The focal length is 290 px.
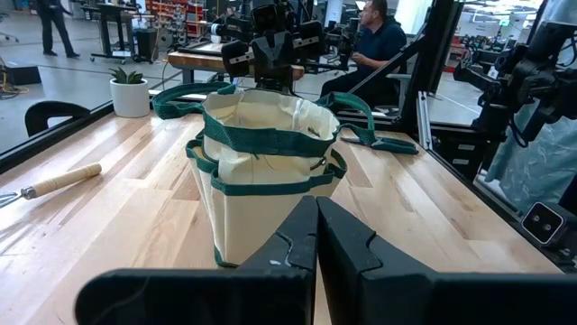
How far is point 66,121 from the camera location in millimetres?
582

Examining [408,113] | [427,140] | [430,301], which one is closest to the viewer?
[430,301]

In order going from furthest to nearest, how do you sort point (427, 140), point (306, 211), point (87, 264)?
1. point (427, 140)
2. point (87, 264)
3. point (306, 211)

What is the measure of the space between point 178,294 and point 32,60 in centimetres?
506.7

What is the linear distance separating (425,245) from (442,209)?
11.3 centimetres

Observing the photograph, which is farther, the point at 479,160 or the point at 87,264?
the point at 479,160

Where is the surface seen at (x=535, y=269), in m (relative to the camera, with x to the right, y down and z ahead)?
(0.315, 0.134, 0.370)

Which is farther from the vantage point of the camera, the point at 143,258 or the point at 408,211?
the point at 408,211

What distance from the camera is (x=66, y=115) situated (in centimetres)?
58.6

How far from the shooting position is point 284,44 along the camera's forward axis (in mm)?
490

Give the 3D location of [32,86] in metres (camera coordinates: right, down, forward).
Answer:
(-2.782, -0.846, 3.109)

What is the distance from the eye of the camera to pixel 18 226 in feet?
1.063

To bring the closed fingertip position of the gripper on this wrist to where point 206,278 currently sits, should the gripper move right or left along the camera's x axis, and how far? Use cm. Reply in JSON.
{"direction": "left", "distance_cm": 2.0}

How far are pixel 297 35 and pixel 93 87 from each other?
3.582 m

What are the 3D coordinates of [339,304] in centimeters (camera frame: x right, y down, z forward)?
(1.3, 3.7, 7.6)

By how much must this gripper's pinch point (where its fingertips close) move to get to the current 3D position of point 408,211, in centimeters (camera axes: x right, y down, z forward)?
(17.8, 5.5, 35.1)

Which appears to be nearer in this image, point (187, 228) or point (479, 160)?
point (187, 228)

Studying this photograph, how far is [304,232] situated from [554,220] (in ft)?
1.583

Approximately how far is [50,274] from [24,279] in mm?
19

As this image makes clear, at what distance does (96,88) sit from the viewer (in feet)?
10.593

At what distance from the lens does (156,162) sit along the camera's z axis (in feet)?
1.638

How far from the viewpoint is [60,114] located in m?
0.580

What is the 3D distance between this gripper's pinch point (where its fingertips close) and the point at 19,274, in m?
0.321

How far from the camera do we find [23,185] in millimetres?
404

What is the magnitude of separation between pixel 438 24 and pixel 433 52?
0.062 m

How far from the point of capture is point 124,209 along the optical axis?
0.374m

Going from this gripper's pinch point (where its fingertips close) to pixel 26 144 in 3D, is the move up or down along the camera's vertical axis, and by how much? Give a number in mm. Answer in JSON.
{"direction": "up", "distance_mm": 52}
